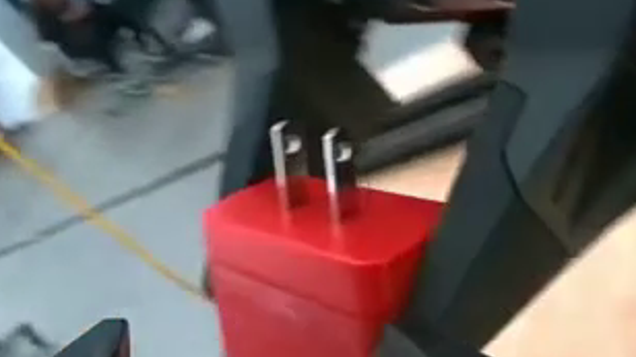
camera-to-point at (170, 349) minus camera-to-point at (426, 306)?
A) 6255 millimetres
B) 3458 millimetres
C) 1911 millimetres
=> C)
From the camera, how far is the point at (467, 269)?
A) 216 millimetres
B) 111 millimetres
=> B)
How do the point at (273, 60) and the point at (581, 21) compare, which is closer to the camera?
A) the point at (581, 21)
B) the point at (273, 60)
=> A)
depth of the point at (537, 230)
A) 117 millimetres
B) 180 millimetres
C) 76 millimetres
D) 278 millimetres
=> A)
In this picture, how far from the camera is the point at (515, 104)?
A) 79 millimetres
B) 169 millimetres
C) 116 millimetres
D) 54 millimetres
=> C)
